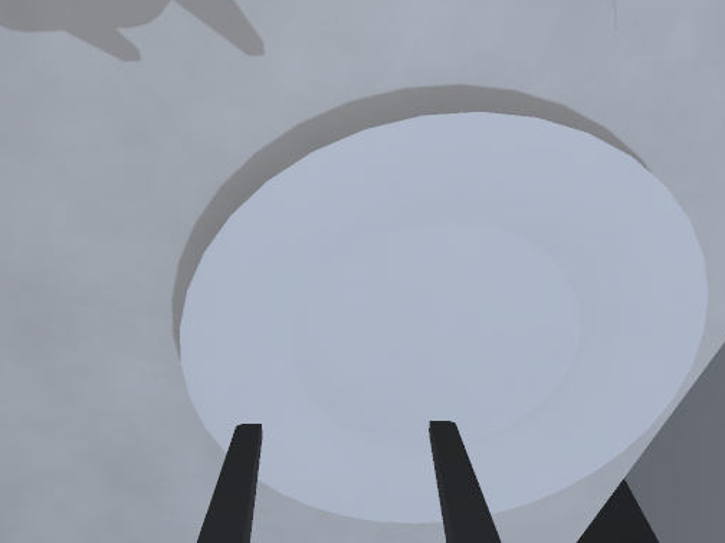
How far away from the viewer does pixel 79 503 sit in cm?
37.1

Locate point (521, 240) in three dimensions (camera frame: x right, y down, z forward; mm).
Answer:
(76, -15, 280)

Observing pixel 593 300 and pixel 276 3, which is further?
pixel 593 300

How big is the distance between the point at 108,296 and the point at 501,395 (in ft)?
0.731

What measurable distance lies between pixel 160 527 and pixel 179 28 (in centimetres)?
32.8

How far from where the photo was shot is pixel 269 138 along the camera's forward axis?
0.248 m

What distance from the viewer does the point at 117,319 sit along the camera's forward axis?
294 mm

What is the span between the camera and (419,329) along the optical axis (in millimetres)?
306

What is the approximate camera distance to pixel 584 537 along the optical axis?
63.88 inches

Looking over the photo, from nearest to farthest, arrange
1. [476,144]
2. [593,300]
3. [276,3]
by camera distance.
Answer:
[276,3] < [476,144] < [593,300]

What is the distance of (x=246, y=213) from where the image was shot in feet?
0.814

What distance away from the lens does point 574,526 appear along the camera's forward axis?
41.5cm

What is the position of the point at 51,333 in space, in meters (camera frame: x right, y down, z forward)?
(-0.165, 0.033, 0.296)

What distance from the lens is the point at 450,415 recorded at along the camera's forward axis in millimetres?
342

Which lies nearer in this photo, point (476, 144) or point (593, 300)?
point (476, 144)

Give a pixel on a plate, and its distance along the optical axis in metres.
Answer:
(445, 312), 0.301 metres

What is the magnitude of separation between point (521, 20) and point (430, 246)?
0.105 metres

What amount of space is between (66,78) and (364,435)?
0.248 m
